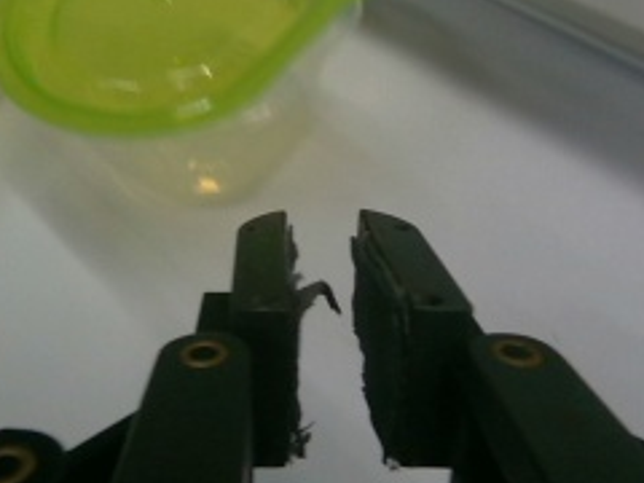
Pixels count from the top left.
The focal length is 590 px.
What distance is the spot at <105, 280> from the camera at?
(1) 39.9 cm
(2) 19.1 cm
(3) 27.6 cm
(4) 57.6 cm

2

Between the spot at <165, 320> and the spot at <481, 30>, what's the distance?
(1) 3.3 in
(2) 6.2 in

2

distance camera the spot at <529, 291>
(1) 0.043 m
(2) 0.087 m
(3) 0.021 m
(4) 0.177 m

4

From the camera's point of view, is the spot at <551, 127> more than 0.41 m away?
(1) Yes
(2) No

2

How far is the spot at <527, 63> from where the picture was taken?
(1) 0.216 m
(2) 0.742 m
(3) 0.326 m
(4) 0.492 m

1

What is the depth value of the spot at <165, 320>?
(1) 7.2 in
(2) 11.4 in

1

